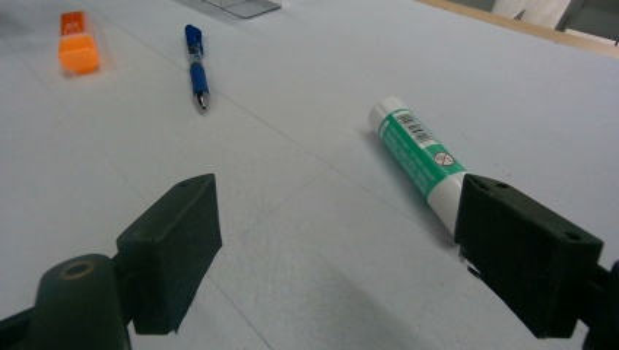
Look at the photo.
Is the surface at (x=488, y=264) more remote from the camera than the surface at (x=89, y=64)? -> No.
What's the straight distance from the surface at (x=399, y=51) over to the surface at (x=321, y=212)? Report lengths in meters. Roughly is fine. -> 0.20m.
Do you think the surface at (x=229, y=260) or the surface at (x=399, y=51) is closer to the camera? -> The surface at (x=229, y=260).
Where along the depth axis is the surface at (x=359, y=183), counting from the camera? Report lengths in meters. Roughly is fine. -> 0.19m.
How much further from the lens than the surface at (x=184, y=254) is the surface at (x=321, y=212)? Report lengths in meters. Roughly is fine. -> 0.10m.
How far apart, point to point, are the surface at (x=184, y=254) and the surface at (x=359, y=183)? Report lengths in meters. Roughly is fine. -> 0.13m.
